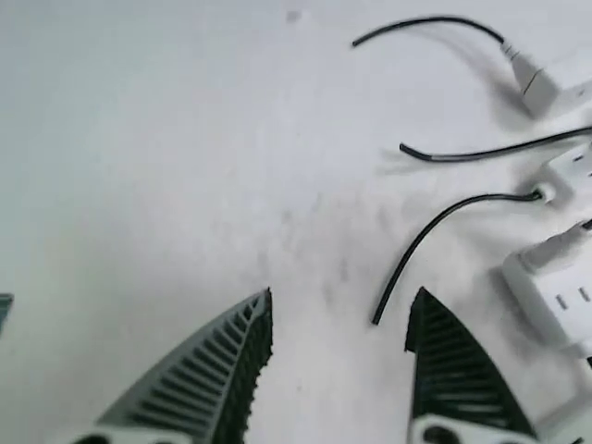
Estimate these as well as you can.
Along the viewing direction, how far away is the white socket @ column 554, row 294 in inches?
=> 7.3
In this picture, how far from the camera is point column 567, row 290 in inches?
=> 7.3
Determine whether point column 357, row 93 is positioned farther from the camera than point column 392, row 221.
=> Yes
